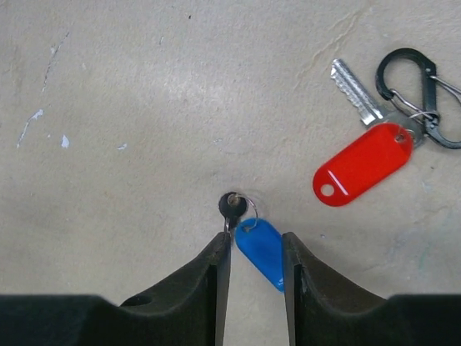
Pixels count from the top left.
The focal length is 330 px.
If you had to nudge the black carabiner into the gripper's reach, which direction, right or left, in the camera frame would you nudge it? left
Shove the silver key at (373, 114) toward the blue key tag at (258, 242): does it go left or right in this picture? left
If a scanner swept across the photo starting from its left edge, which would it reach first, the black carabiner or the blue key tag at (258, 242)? the blue key tag
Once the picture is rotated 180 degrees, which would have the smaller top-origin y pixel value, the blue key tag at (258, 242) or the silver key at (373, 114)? the blue key tag
